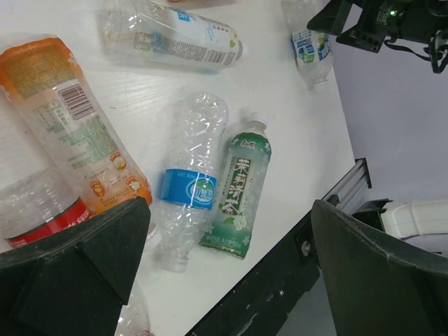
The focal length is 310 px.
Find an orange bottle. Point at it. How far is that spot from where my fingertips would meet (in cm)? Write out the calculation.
Where the fingertips would meet: at (229, 205), depth ≈ 14.9 cm
Orange bottle: at (35, 70), depth ≈ 24.2 cm
Forward = object depth - fingertip depth = 24.2 - 14.9 = 9.3 cm
Right of the fingertips ≈ -15.9 cm
Down from the fingertips ≈ -9.8 cm
Total distance = √(forward² + right² + down²) = √(9.3² + (-15.9)² + (-9.8)²) = 20.9 cm
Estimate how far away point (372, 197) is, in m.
0.908
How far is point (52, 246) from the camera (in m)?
0.085
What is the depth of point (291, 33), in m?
0.627
